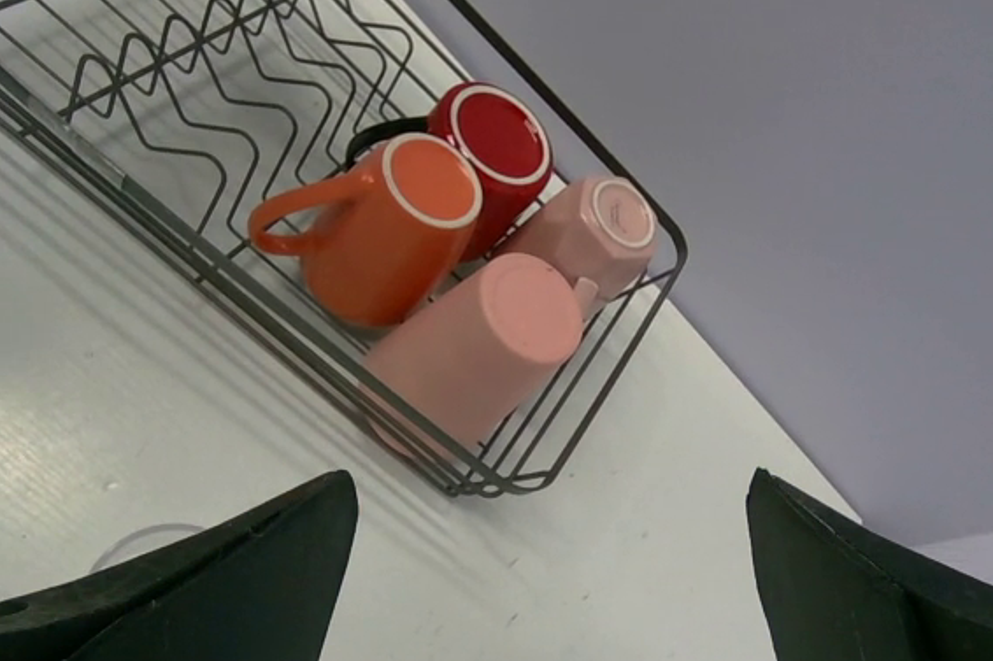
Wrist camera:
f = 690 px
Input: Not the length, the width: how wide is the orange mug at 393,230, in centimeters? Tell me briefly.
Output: The orange mug at 393,230 is approximately 7.7 centimeters in width.
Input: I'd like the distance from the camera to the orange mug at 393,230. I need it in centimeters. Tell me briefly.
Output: The orange mug at 393,230 sits 35.6 centimeters from the camera.
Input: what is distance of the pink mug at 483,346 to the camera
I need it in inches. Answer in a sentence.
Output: From where the picture was taken, the pink mug at 483,346 is about 13.0 inches away.
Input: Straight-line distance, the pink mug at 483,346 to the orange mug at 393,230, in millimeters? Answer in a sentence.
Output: Measured in 3D, the distance from the pink mug at 483,346 to the orange mug at 393,230 is 84 millimeters.
